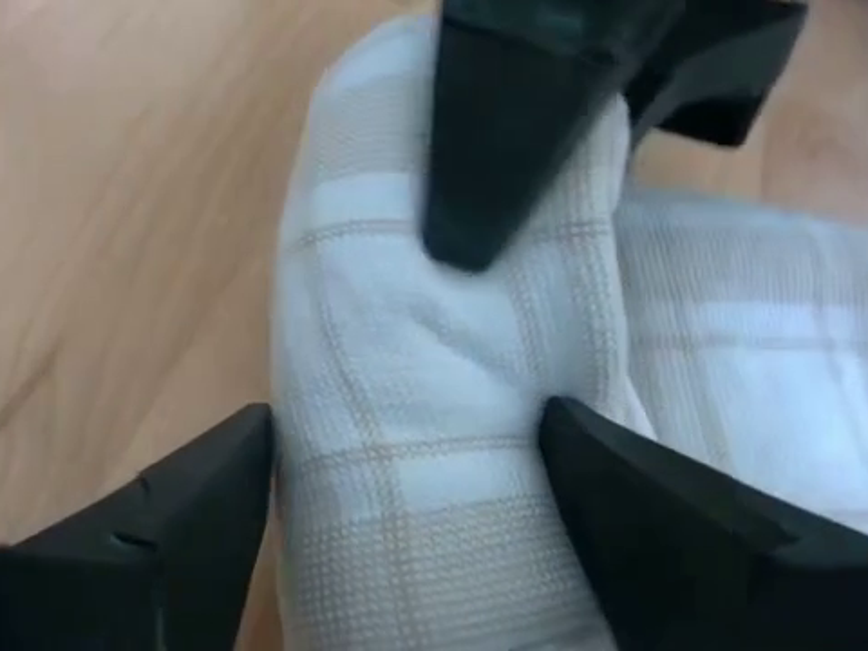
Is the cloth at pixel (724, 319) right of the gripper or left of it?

right

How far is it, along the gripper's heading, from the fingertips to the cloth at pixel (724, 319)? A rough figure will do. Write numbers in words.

four centimetres

